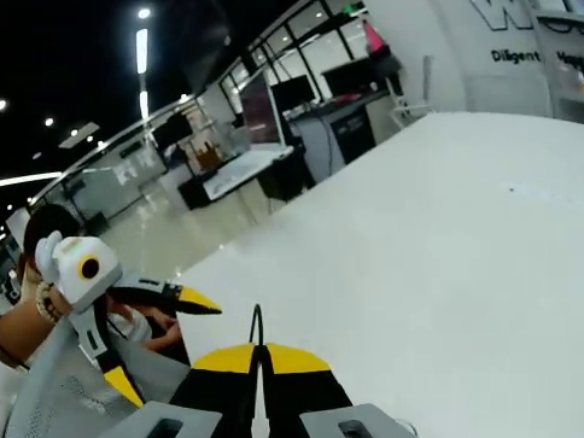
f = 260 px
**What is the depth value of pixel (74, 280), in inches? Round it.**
About 7 inches.

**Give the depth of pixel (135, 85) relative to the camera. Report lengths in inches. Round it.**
About 129 inches.

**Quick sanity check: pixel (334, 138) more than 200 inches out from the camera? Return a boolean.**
False

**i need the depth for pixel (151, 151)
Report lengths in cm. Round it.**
About 460 centimeters.

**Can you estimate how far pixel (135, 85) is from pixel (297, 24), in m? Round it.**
About 2.86 meters.

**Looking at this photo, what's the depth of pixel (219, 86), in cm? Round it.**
About 472 centimeters.

